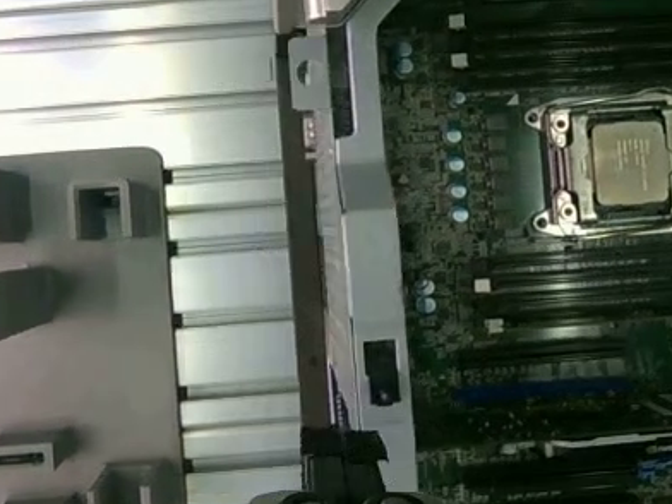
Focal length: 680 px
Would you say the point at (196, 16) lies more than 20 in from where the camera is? no
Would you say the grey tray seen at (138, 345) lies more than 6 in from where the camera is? yes
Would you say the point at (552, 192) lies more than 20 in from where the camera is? no
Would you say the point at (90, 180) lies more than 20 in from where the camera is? no
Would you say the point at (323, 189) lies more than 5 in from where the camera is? yes
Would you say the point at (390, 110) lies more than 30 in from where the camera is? no
